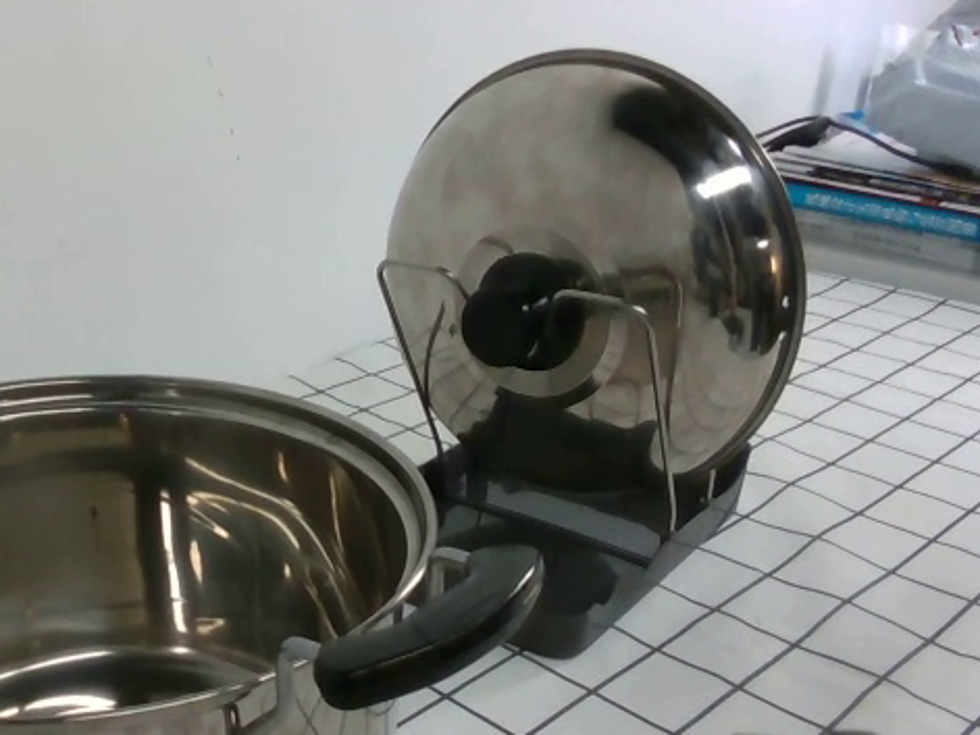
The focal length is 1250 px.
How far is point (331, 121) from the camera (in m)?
0.781
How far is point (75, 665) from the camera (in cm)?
51.6
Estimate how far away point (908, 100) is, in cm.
105.4
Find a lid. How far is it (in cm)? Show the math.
Pixel: (589, 171)
Edge pixels: (553, 55), (632, 481)
Apparent size = sqrt((632 - 553)**2 + (481 - 55)**2) = 433 px
Physical size ~ 19.6 cm
Depth = focal length * physical size / apparent size = 1250 * 19.6 / 433 = 56.6 cm
